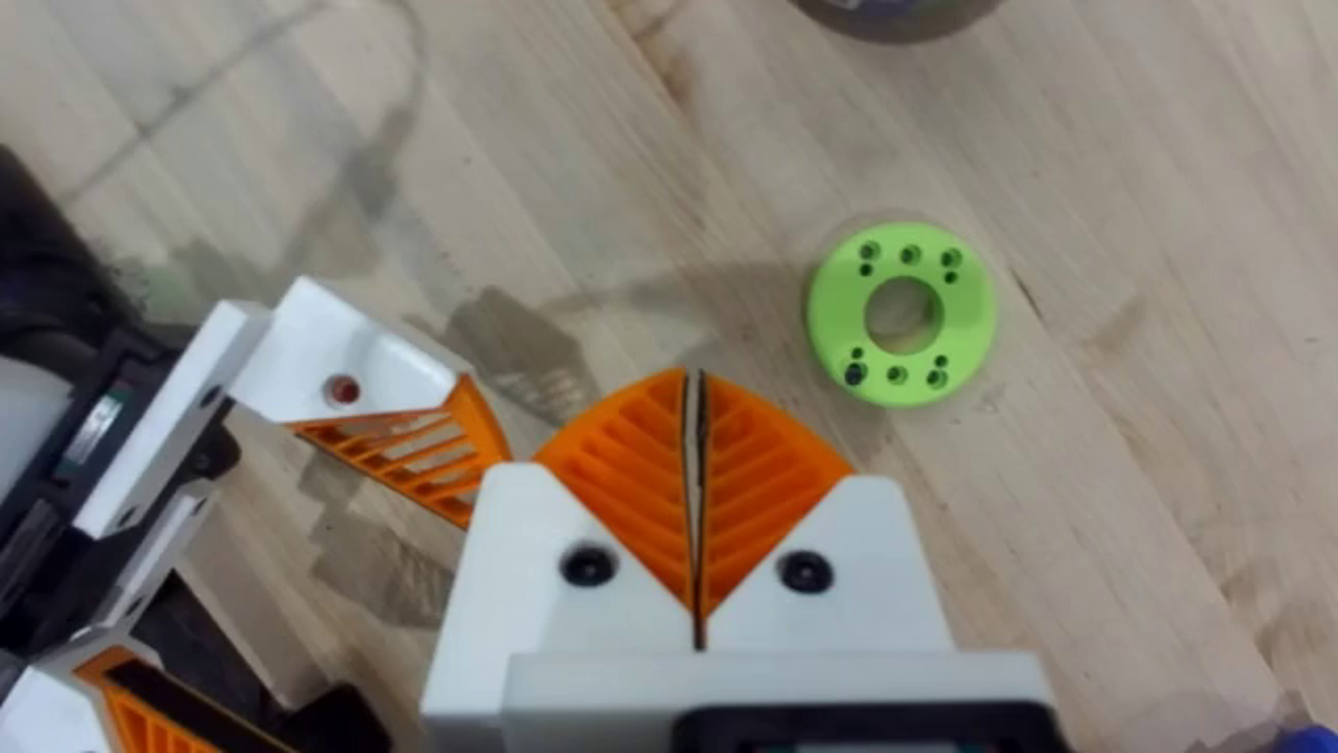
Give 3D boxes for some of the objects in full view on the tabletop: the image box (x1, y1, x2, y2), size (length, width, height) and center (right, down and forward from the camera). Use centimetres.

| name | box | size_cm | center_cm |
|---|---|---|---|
| green plastic ring | [807, 224, 997, 408] | [8.6, 8.4, 2.0] | [11.0, -2.9, 37.1] |

